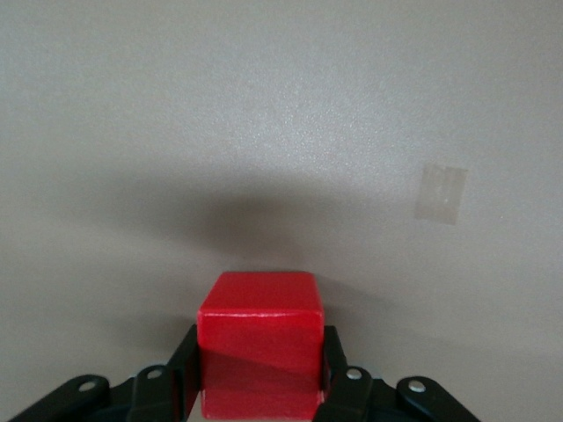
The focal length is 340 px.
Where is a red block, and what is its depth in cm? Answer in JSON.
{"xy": [260, 320], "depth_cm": 13.7}
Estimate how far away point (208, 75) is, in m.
0.17
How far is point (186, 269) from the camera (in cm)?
17.9
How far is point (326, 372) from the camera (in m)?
0.13
